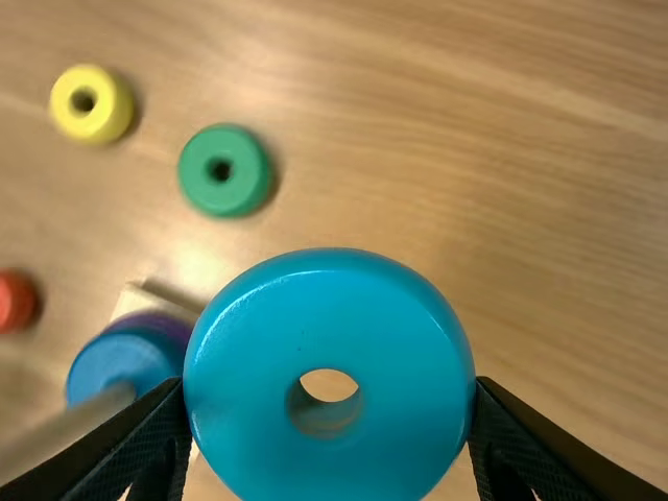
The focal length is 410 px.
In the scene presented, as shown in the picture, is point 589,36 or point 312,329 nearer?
point 312,329

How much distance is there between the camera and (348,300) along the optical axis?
0.078m

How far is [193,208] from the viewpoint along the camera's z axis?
26.7 centimetres

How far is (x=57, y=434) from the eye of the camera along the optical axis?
160 millimetres

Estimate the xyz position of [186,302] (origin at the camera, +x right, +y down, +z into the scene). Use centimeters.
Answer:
(-9.3, 3.3, 26.7)

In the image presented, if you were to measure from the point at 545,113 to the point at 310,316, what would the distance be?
0.239 m

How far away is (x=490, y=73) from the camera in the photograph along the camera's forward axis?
250 millimetres

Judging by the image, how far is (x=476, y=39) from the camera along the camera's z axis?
0.250m

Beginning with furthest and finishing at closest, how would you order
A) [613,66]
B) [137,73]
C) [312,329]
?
[137,73] > [613,66] > [312,329]

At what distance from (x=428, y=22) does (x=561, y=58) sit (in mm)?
84

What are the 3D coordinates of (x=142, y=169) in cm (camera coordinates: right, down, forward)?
(-12.4, -5.5, 27.0)

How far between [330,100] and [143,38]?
0.440ft

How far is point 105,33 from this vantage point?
27.1 cm

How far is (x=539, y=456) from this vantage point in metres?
0.062

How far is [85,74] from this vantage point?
25.1 centimetres

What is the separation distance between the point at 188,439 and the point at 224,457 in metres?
0.014

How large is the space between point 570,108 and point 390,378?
244 millimetres

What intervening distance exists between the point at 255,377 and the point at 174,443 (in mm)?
24

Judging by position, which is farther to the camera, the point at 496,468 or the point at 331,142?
the point at 331,142

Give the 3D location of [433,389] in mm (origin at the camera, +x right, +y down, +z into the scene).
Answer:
(21, 27, 80)

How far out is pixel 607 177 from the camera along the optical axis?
24.5 cm

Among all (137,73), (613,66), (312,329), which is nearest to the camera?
(312,329)

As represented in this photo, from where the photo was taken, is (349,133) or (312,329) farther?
(349,133)
